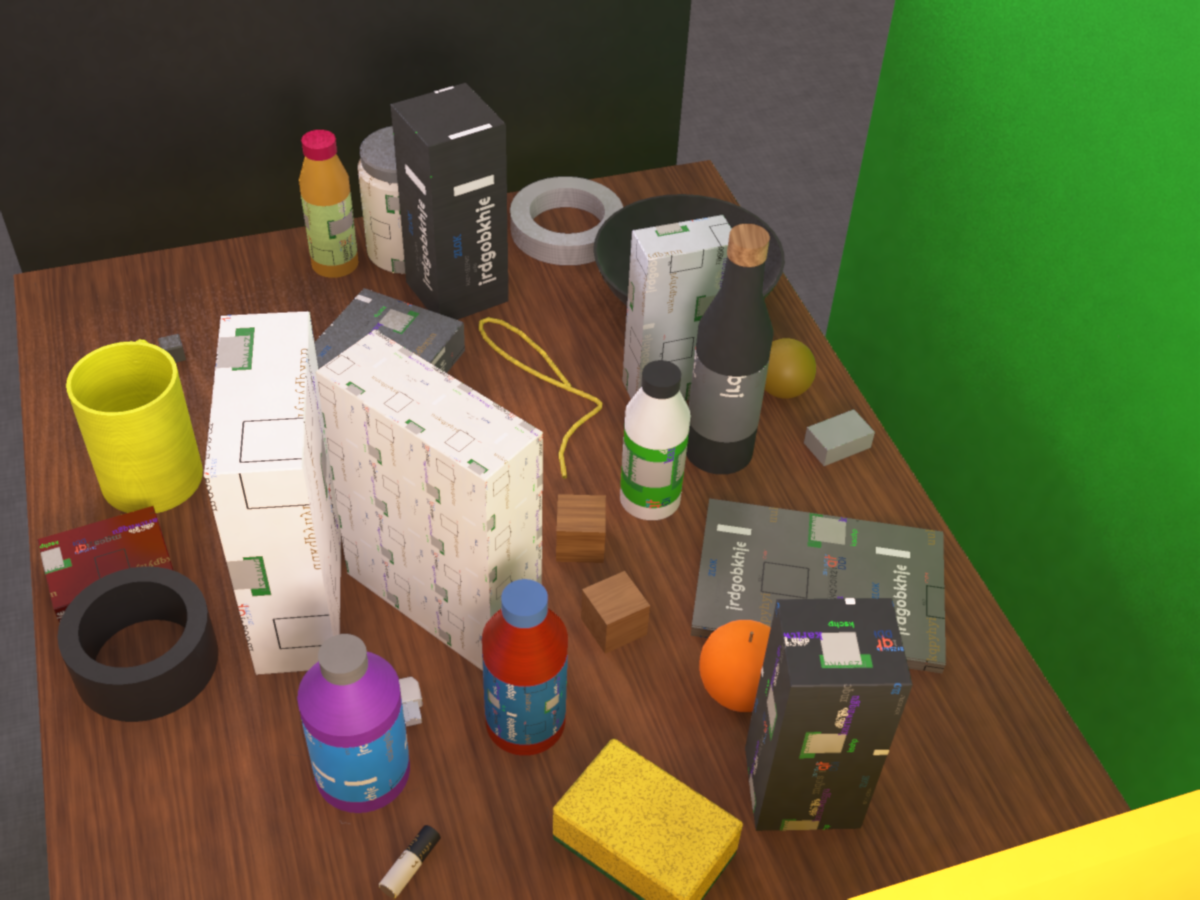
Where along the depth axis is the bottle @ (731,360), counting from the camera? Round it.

107 centimeters.

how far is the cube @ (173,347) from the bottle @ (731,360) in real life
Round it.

51 centimeters.

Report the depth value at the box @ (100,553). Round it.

105 centimeters.

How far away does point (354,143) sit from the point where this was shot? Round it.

146 centimeters.

